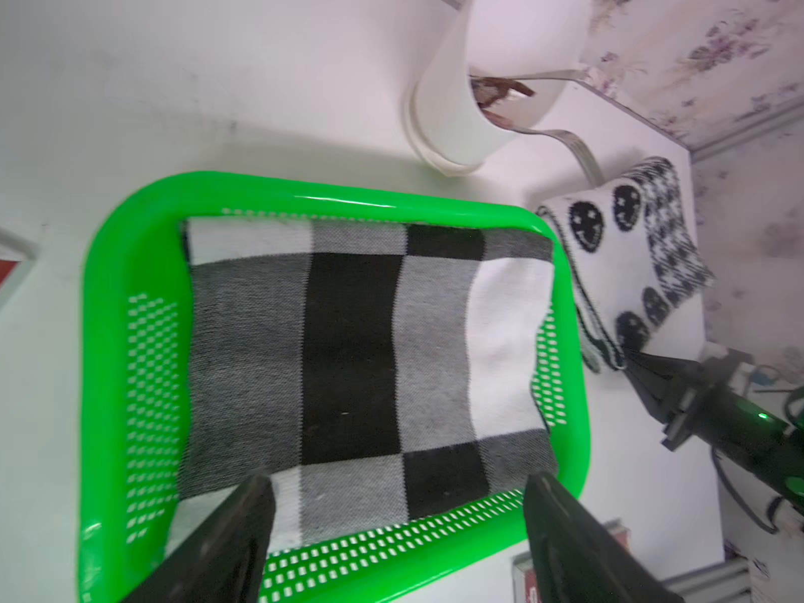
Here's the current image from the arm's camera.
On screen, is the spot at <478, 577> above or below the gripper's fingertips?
below

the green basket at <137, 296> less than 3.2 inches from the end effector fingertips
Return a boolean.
false

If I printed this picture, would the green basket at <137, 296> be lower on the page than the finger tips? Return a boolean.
false

